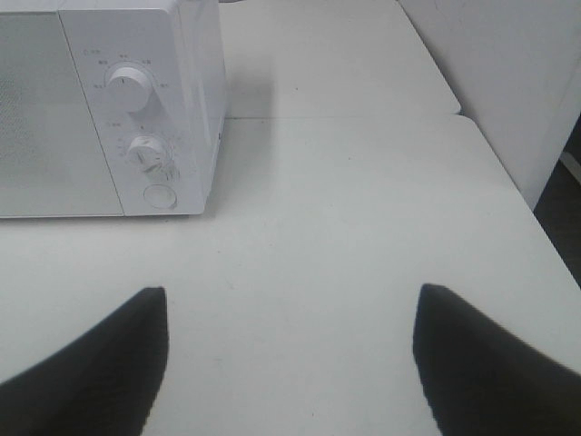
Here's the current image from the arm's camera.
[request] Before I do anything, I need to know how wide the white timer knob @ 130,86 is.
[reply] Just about 3.6 cm.
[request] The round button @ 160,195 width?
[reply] Close to 3.6 cm.
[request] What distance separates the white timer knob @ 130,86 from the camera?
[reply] Looks like 40.6 cm.
